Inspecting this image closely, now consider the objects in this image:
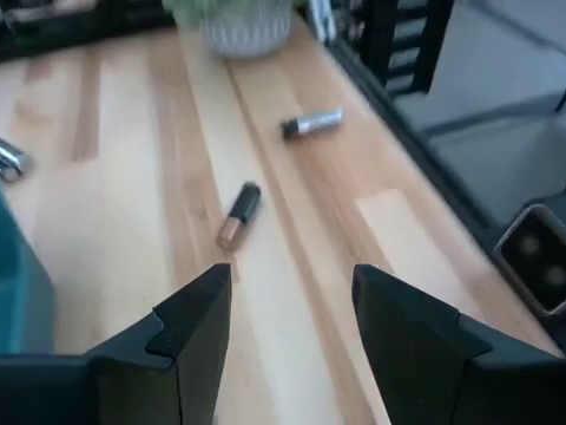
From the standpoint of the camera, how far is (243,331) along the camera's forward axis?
207 millimetres

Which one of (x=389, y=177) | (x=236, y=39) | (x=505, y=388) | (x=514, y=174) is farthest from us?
(x=514, y=174)

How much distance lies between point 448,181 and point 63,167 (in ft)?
0.98

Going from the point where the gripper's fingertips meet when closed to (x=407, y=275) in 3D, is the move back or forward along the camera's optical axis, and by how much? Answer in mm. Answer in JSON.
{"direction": "forward", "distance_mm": 115}

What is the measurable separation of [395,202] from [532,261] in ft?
0.29

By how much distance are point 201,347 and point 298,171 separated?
22.4cm

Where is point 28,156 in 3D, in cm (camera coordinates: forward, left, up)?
(30.4, 21.2, 4.7)

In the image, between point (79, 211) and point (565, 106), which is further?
point (565, 106)

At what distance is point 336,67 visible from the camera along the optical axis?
1.223 ft

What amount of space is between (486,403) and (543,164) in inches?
69.40

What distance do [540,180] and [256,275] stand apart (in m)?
1.58

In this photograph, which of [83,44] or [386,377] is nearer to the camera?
[386,377]

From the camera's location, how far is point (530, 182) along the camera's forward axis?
146.2 cm

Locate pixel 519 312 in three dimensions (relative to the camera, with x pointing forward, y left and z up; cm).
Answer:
(20.7, -12.4, -5.2)

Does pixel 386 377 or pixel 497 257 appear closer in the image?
pixel 386 377

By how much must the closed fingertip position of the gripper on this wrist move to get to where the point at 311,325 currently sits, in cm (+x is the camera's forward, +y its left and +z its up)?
(9.8, -1.2, -4.1)

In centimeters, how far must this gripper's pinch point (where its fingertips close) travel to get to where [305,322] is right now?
10.7

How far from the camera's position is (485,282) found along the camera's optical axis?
21.9 cm

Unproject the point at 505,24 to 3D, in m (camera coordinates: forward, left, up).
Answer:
(2.223, -1.246, 1.060)

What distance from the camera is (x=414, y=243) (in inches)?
9.38

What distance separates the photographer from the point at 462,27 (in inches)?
88.08

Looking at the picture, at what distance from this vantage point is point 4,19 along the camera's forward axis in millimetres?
420

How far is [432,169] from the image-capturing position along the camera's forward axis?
0.28m

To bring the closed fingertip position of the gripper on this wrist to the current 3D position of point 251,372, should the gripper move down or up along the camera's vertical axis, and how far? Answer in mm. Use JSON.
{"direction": "down", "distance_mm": 61}

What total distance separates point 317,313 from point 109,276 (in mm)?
132

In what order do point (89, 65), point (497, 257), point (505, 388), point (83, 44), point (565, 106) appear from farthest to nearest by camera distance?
point (565, 106)
point (83, 44)
point (89, 65)
point (497, 257)
point (505, 388)

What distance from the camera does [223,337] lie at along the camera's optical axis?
0.291 feet
